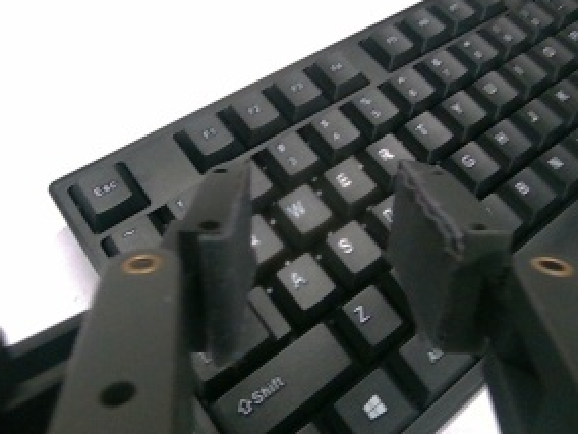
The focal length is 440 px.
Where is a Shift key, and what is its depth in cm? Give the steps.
Location: (261, 408)
Edges: (263, 367), (302, 416)
Span in the image = √((302 - 263)² + (416 - 367)²) = 63 px
Real span ≈ 1.6 cm
Distance from the camera = focal length · real span / span in the image = 440 · 1.6 / 63 = 11.2 cm
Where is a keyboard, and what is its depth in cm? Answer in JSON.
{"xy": [546, 92], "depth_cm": 17.3}
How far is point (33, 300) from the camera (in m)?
0.139
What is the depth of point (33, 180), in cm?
15.7
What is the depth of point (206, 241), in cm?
7.9
